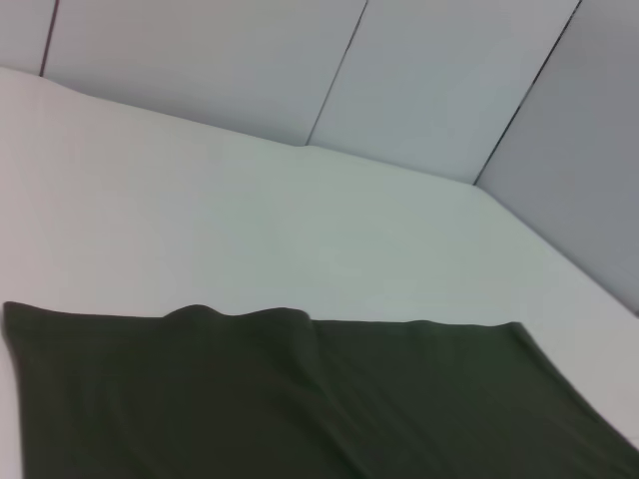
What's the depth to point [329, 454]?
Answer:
approx. 15.7 inches
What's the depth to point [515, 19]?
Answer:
approx. 38.3 inches
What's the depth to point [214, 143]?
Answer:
approx. 31.4 inches
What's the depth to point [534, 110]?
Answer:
approx. 41.8 inches
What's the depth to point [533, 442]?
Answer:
approx. 19.7 inches
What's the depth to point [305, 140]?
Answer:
approx. 36.9 inches
